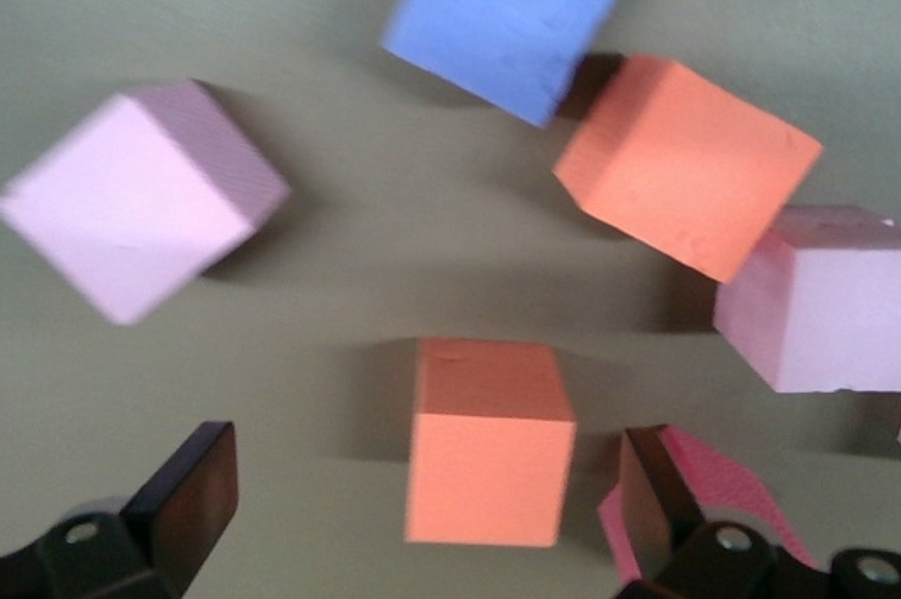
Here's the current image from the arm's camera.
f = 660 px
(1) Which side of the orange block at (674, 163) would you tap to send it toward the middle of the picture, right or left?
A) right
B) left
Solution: A)
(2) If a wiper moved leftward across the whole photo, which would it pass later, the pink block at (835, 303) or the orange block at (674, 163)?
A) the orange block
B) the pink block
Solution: A)
